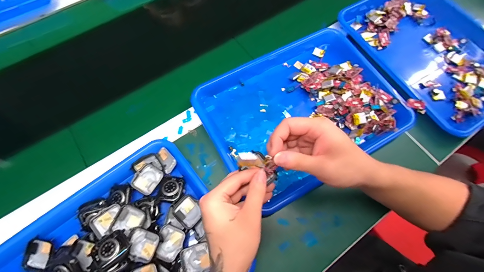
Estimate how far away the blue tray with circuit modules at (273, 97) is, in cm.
40.8
